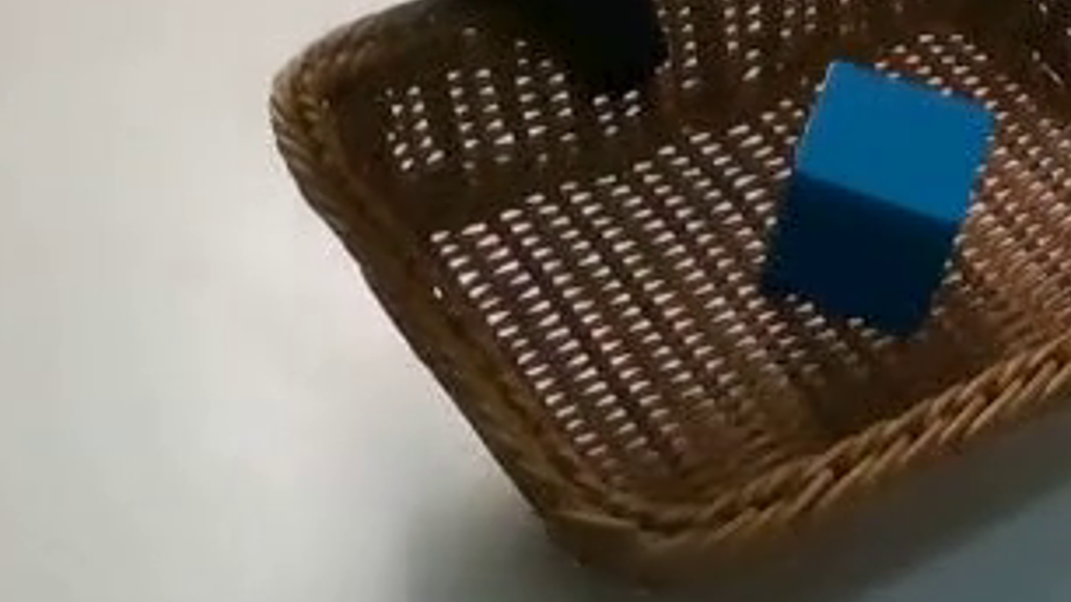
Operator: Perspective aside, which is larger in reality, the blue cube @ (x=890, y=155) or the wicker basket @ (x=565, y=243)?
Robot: The wicker basket.
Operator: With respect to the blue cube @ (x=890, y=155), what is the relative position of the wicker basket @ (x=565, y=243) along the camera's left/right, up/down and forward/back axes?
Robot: 3.7 in to the left, 0.7 in down and 1.8 in forward.
